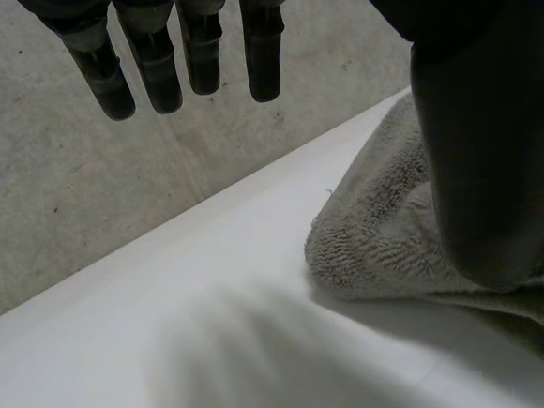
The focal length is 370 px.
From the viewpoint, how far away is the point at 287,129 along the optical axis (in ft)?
2.429

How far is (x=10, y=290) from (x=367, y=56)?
806 millimetres

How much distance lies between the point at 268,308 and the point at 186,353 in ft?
0.237

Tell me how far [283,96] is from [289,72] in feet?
0.161

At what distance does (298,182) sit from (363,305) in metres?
0.309

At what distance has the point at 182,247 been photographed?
0.494 metres

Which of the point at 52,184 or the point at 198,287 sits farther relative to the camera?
the point at 52,184

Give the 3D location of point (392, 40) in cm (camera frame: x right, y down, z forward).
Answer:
(28.2, -38.2, 86.0)

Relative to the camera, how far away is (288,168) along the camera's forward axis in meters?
0.642

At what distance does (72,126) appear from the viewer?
1.834 ft

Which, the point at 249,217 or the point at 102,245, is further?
the point at 102,245

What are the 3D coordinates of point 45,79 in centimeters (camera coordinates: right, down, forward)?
(-33.2, -18.3, 53.9)

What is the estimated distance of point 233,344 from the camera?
0.891 feet

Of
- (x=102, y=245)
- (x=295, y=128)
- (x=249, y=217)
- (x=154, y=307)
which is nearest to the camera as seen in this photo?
(x=154, y=307)

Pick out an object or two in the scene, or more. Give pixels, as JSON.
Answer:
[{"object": "towel", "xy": [385, 234]}]

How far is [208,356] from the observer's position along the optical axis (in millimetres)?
269

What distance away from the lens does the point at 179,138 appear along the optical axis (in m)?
0.639

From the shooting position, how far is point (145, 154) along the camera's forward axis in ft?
2.013
